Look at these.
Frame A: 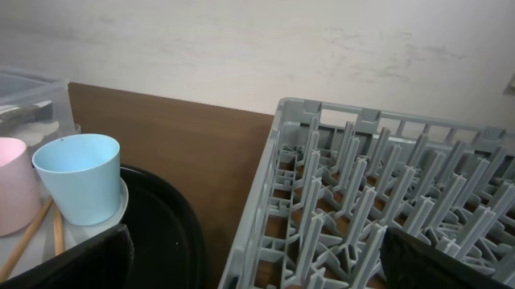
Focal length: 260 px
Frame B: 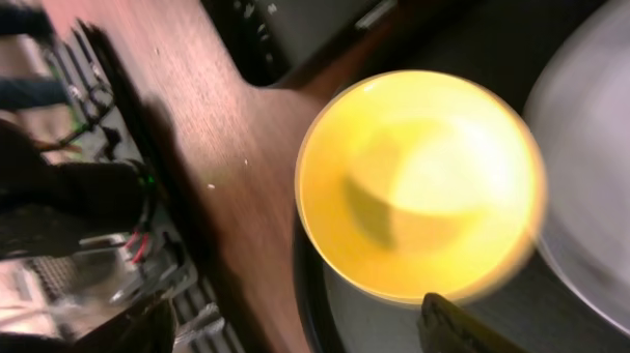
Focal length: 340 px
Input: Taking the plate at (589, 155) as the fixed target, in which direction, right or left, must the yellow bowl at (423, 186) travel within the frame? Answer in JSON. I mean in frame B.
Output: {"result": "right"}
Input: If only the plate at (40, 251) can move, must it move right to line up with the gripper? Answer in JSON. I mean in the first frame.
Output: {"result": true}
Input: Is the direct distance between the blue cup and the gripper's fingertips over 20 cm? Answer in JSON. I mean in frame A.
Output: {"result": true}
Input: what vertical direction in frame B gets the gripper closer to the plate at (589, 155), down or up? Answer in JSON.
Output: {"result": "up"}
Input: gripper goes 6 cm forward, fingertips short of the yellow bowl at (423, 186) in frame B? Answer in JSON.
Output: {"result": true}
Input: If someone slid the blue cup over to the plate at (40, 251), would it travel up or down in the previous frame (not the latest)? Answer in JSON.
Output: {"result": "down"}
